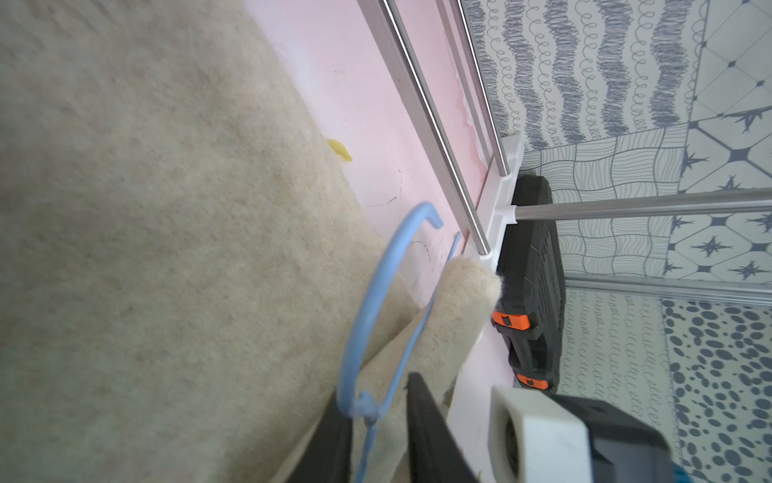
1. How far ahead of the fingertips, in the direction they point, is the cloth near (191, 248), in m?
0.035 m
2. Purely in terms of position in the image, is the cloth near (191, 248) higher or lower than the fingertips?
higher
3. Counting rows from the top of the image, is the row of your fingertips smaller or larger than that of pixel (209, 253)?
larger
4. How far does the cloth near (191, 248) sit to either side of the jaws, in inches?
left 3.1 in
